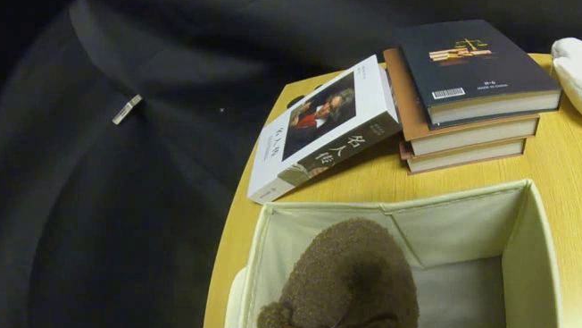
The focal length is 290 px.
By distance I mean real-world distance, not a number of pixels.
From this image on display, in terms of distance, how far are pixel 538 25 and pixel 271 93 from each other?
71.2cm

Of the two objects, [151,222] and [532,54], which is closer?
[532,54]

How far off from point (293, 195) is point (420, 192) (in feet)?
0.676

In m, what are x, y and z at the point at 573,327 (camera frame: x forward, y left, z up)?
(0.141, -0.269, -0.178)

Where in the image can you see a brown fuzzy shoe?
(343, 309)

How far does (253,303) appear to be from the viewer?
0.177 m

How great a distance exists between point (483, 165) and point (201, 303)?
0.805 meters

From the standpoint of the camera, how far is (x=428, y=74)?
0.325 metres

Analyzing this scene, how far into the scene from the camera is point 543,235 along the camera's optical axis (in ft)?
0.358

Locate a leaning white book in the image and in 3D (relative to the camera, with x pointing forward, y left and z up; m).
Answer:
(325, 130), at (0.393, -0.044, 0.051)

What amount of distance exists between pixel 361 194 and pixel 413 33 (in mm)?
332

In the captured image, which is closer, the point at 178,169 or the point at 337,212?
the point at 337,212

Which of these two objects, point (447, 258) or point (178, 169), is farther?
point (178, 169)

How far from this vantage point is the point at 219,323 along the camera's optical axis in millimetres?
420

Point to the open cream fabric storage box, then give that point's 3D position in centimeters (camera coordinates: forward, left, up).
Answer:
(530, 287), at (12.4, -15.0, -8.7)

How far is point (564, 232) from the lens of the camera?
0.696ft

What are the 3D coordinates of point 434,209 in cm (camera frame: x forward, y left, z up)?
(17.6, -9.5, -3.3)

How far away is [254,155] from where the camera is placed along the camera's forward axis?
22.68 inches

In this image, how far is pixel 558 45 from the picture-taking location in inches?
11.71

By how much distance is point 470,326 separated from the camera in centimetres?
20.2
